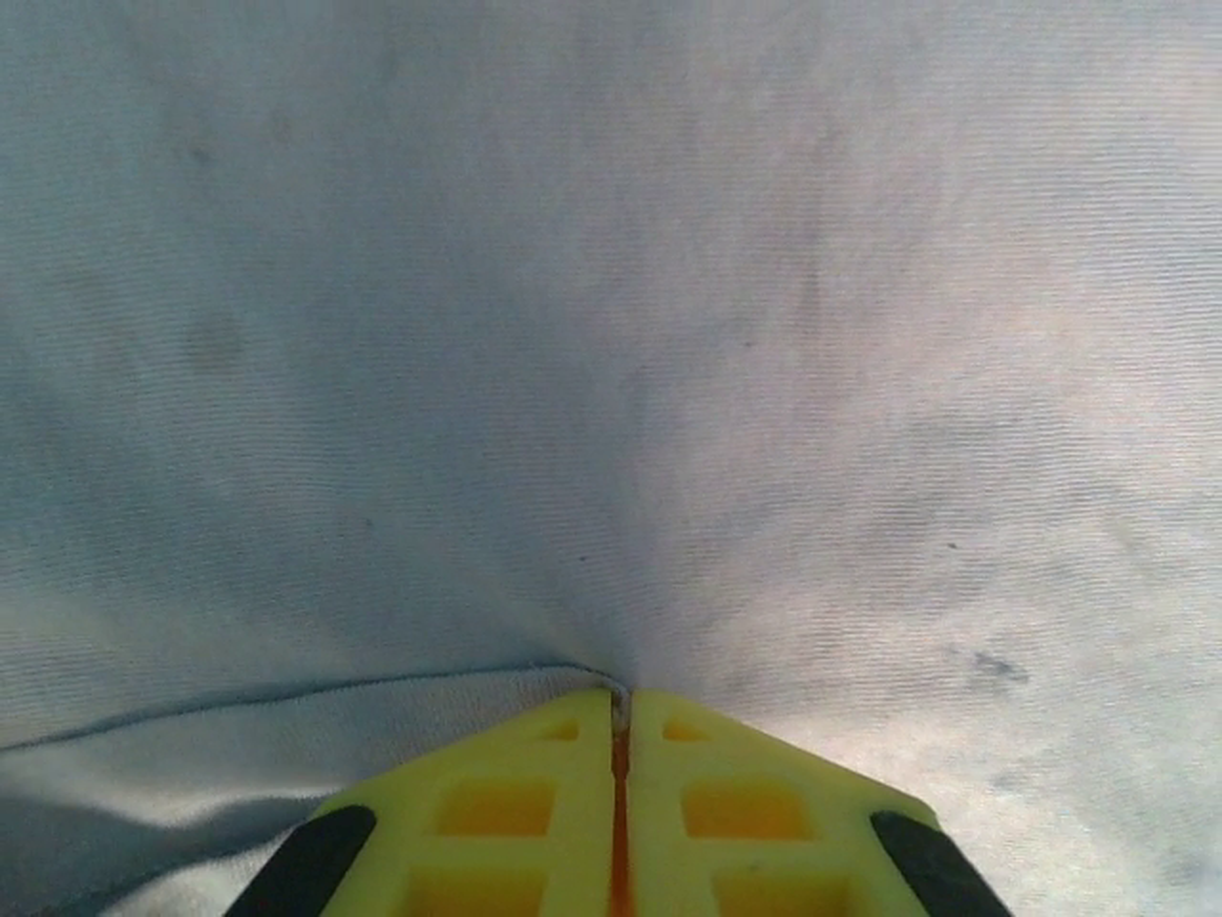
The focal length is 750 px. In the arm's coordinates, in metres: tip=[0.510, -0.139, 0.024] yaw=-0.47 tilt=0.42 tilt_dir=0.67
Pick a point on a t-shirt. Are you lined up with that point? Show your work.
T-shirt: pixel (613, 287)
Going straight down, the gripper lands at: (611, 706)
Offset right in the image: about 0.000 m
Offset up in the image: about 0.056 m
Image right, in the arm's axes = (cos(yaw), sin(yaw)) = (cos(-0.47), sin(-0.47)) = (0.892, -0.453)
Image up, in the arm's axes = (-sin(yaw), cos(yaw)) = (0.453, 0.892)
Move = offset right * image right + offset up * image up = 0.000 * (0.892, -0.453) + 0.056 * (0.453, 0.892) = (0.025, 0.050) m
Goal = tip + move = (0.510, -0.139) + (0.025, 0.050) = (0.535, -0.089) m
Length of the move = sqrt(0.025^2 + 0.050^2) = 0.056 m
Lined up (within 0.02 m)? 0.056 >= 0.02, so no
